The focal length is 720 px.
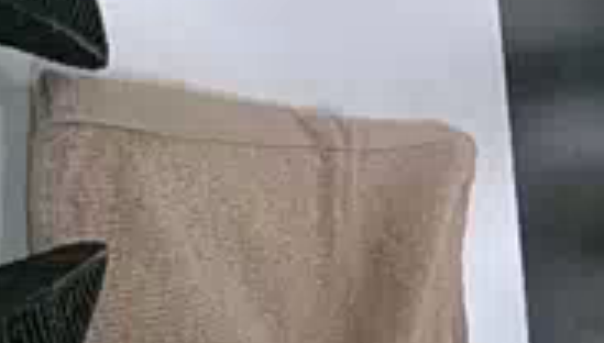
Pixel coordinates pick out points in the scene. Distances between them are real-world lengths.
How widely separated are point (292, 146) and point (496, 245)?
25.8 centimetres

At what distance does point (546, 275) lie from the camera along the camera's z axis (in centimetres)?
360.8

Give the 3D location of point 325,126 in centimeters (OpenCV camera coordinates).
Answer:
(1.2, -2.1, 34.3)

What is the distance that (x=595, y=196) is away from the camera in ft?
15.268

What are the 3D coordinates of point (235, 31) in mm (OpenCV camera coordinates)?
(-27, -59, 300)

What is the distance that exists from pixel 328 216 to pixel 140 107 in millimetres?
116

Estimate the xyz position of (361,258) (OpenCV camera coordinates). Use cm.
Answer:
(3.0, 4.3, 35.2)

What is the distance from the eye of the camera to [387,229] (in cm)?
36.8

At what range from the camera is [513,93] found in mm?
3303

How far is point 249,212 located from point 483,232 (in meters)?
0.255

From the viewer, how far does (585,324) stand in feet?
14.057

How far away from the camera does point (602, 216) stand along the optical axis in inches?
189.91

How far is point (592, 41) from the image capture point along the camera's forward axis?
191.20 inches

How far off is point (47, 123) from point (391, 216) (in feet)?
0.624

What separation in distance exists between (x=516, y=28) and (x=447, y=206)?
3.236m

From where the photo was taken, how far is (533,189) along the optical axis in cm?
346.0

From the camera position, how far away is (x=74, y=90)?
0.240 meters
